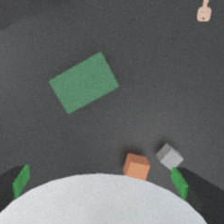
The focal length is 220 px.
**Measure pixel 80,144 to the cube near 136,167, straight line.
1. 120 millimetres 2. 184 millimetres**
1

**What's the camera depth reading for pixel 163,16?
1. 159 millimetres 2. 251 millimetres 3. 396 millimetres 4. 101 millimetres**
3

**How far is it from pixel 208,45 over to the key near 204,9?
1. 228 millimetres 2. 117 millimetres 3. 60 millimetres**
3

